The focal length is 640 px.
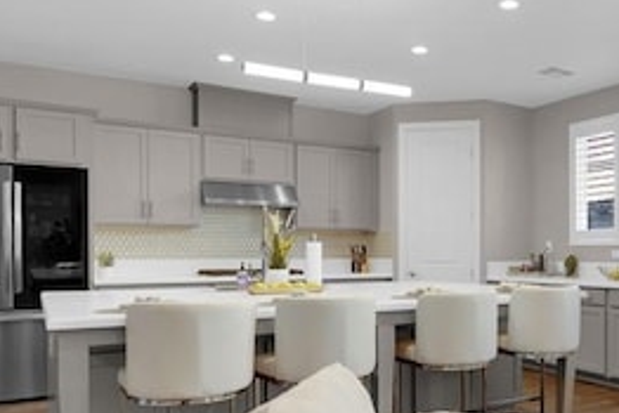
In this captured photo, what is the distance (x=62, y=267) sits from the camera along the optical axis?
560 centimetres

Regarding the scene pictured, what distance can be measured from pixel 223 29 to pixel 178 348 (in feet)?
9.35

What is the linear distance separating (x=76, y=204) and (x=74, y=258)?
45 centimetres

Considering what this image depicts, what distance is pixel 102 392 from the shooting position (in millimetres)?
3169

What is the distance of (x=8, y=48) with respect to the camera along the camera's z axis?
5565 millimetres

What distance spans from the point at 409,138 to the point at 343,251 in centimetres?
145

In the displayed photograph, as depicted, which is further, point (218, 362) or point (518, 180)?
point (518, 180)

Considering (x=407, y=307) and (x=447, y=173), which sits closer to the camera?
(x=407, y=307)

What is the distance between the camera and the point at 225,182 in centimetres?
640

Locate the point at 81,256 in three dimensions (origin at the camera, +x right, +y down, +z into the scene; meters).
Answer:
(-1.75, 0.43, 5.65)

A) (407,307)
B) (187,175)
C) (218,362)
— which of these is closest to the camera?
(218,362)

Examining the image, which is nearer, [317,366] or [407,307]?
[317,366]

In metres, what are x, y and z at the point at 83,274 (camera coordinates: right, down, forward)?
(-1.73, 0.58, 5.63)

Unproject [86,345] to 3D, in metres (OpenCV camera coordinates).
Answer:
(-0.83, 0.56, 2.69)

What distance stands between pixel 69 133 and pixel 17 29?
3.12 feet

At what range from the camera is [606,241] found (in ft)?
18.6

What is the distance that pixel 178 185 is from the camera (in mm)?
6283

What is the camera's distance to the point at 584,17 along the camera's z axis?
4.11 m

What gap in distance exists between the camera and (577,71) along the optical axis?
5324 mm

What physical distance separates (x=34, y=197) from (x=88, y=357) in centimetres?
320

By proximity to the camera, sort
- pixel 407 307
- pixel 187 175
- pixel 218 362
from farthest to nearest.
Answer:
pixel 187 175
pixel 407 307
pixel 218 362

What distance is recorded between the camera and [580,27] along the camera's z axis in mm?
4288

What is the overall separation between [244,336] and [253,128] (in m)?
4.10
